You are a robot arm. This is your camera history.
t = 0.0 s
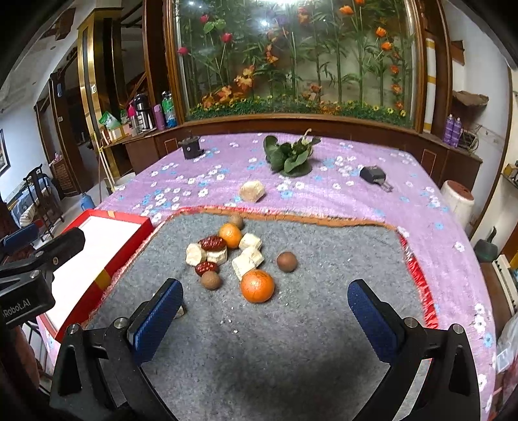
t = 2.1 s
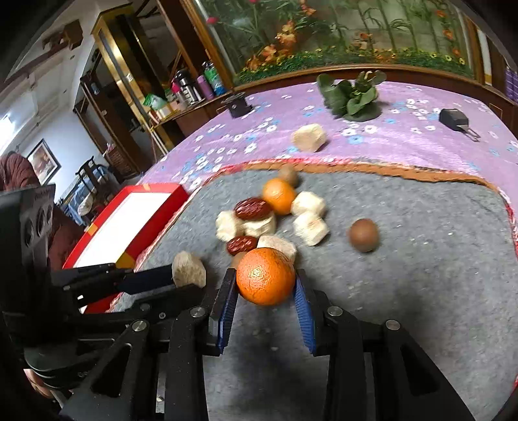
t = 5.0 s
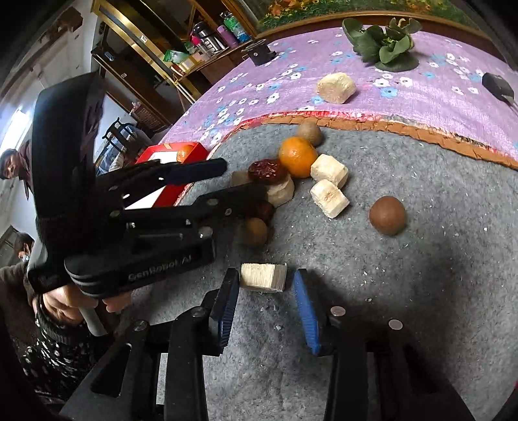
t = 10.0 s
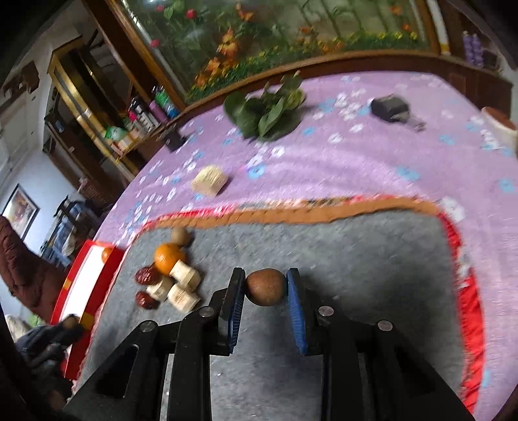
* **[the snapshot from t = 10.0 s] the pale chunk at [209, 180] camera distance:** 23.5 centimeters
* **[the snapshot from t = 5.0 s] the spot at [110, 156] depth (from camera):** 255.2 centimeters
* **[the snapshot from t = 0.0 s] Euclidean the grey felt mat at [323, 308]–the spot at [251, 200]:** 22.4 centimeters
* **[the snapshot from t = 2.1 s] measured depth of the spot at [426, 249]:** 11.1 centimeters
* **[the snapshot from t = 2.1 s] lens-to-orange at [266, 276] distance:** 10.2 centimeters
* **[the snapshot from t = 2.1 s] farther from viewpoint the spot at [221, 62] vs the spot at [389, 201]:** the spot at [221, 62]
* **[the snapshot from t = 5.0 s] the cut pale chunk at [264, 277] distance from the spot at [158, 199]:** 18.3 centimeters
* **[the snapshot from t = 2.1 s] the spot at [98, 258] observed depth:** 26.8 centimeters
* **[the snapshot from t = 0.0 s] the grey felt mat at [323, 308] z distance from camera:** 18.8 centimeters
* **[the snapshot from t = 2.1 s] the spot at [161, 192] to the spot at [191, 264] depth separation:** 17.1 centimeters
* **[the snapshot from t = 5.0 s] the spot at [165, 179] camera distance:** 15.1 centimeters
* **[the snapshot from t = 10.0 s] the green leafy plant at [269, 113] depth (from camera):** 27.4 centimeters
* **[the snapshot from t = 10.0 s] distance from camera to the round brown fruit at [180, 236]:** 19.3 centimeters
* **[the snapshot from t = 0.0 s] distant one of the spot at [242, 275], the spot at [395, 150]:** the spot at [395, 150]
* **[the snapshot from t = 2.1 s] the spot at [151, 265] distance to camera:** 20.3 centimeters
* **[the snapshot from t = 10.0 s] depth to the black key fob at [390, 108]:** 19.1 centimeters
